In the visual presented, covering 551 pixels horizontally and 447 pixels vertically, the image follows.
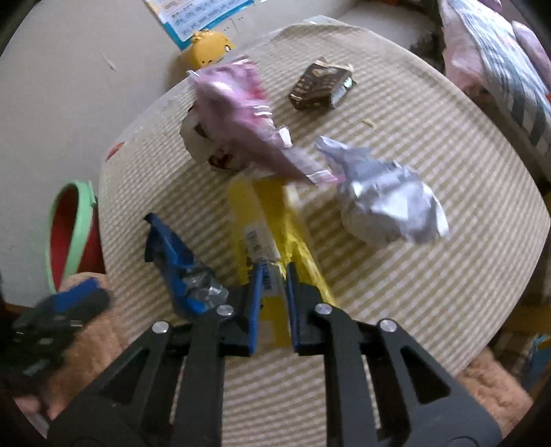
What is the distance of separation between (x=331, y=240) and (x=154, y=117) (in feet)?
1.045

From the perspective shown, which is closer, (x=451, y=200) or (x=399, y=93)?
(x=451, y=200)

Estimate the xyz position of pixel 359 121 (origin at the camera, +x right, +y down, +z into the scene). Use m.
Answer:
(0.084, -0.093, 0.183)

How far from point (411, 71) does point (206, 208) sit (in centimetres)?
30.6

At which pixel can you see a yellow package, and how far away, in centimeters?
(271,234), 12.6 centimeters

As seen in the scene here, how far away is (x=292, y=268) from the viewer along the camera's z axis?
105mm

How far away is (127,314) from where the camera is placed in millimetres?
186

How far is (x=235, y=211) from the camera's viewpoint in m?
0.139

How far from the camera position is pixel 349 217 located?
0.420ft

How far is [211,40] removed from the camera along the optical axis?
18.36 inches

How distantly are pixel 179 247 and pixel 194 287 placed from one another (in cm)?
3.9

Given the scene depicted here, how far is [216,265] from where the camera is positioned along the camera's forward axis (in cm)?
17.7

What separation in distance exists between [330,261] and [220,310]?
0.333 feet

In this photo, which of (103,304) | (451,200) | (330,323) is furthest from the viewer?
(451,200)

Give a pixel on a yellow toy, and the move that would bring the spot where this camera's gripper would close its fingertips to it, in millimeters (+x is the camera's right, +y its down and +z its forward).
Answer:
[210, 51], offset (-198, -540, 354)

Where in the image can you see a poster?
(196, 17)

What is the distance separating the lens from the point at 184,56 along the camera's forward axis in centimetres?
48.9

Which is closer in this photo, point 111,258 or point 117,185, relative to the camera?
point 111,258

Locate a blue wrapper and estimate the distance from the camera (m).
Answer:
[175, 261], 0.141 m

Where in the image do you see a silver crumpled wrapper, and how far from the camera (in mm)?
(385, 199), 110 mm

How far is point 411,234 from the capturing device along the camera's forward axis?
100 mm

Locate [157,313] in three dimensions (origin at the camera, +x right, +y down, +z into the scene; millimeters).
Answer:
(-120, 101, 177)

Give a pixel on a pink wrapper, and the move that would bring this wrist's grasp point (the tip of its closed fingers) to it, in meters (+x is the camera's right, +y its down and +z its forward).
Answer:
[238, 113], offset (-0.022, -0.095, -0.019)
